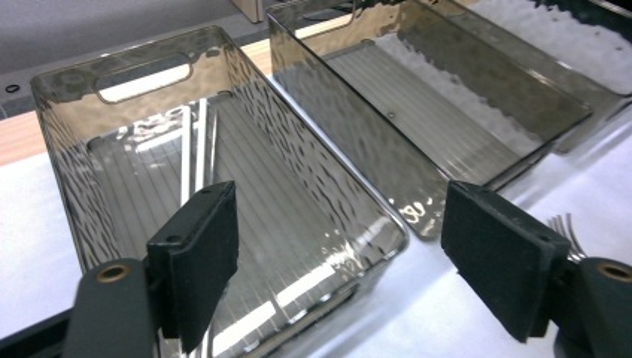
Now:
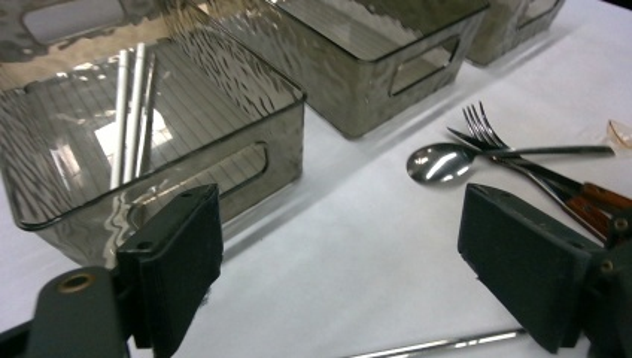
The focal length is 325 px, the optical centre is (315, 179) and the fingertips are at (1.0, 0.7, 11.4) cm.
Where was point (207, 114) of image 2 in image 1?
[272, 192]
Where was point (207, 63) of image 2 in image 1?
[275, 135]
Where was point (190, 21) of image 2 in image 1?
[259, 91]
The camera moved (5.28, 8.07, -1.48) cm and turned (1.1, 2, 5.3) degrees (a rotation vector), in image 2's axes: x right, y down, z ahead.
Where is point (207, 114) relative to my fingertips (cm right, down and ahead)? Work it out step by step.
Match in image 1: (272, 192)
Lens distortion: small
Without the rotation = (272, 192) rotated by (-1.1, -2, -5.3) degrees = (262, 203)
Parallax in y = 203 - 114 = 89 px
Pixels from centre = 203 - 179 = 24 px
Depth = (focal length * move down - pixels from centre * move ahead) / parallax = (325 * 8.07 - 24 * (-1.48)) / 89 = (2622.75 - (-35.52)) / 89 = 2658.27 / 89 = 29.9 cm
Right of the camera = (x - centre x) * depth / focal length = (207 - 315) * 29.9 / 325 = -9.9 cm
Down from the camera = (y - centre y) * depth / focal length = (114 - 179) * 29.9 / 325 = -6.0 cm
Offset = (right, down, depth) - fingertips = (-9.9, -6.0, 29.9) - (1.0, 0.7, 11.4) = (-10.9, -6.7, 18.5) cm
Is that point where the fingertips would close? no
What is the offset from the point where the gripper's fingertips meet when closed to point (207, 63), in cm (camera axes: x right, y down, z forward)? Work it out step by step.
Match in image 1: (275, 135)
Lens distortion: small
Without the rotation = (275, 135) rotated by (-1.1, -2, -5.3) degrees = (260, 146)
Parallax in y = 146 - 63 = 83 px
Pixels from centre = 146 - 179 = -33 px
Depth = (focal length * move down - pixels from centre * move ahead) / parallax = (325 * 8.07 - (-33) * (-1.48)) / 83 = (2622.75 - 48.84) / 83 = 2573.91 / 83 = 31.0 cm
Right of the camera ~ -10.4 cm
Down from the camera ~ -11.2 cm
Offset = (right, down, depth) - fingertips = (-10.4, -11.2, 31.0) - (1.0, 0.7, 11.4) = (-11.4, -11.9, 19.6) cm
Is that point where the fingertips would close? no
